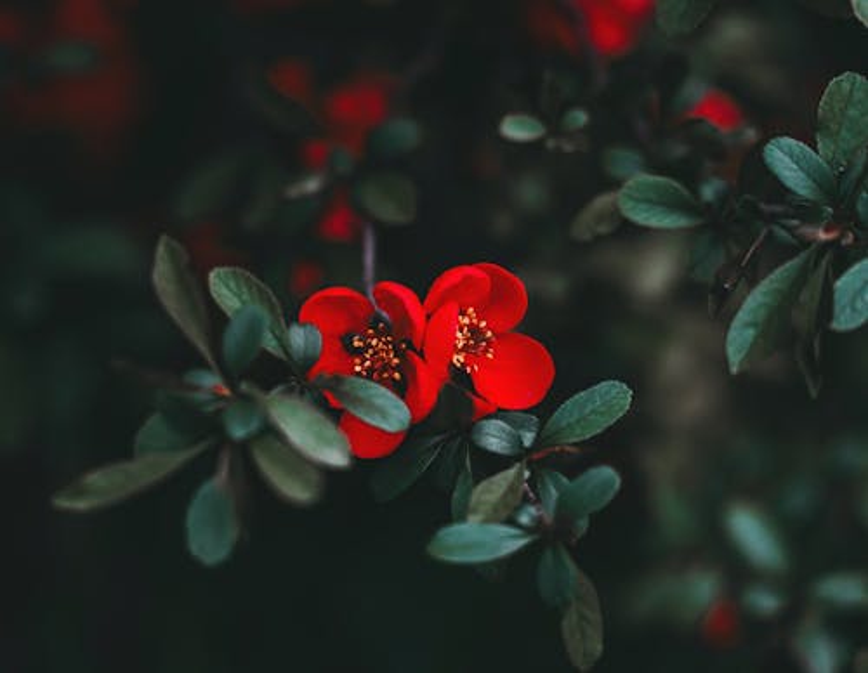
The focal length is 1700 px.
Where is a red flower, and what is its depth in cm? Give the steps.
Position in the image: (374, 354)
Edges: (355, 290), (400, 443)
Apparent size = sqrt((400 - 355)^2 + (443 - 290)^2) = 159 px
True size ≈ 4.1 cm
Depth = focal length * true size / apparent size = 1700 * 4.1 / 159 = 43.8 cm
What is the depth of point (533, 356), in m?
0.442
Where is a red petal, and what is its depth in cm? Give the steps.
Position in the image: (514, 372)
Edges: (480, 394), (547, 351)
Apparent size = sqrt((547 - 480)^2 + (394 - 351)^2) = 80 px
True size ≈ 2.1 cm
Depth = focal length * true size / apparent size = 1700 * 2.1 / 80 = 44.6 cm
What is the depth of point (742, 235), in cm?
45.7
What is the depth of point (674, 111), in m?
0.539
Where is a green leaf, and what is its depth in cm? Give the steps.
Position in the image: (122, 479)
Edges: (54, 505), (209, 444)
Apparent size = sqrt((209 - 54)^2 + (505 - 444)^2) = 167 px
True size ≈ 3.8 cm
Depth = focal length * true size / apparent size = 1700 * 3.8 / 167 = 38.7 cm
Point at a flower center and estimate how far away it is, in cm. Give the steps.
Position in the image: (471, 340)
Edges: (469, 372), (473, 307)
Apparent size = sqrt((473 - 469)^2 + (372 - 307)^2) = 65 px
True size ≈ 1.7 cm
Depth = focal length * true size / apparent size = 1700 * 1.7 / 65 = 44.5 cm
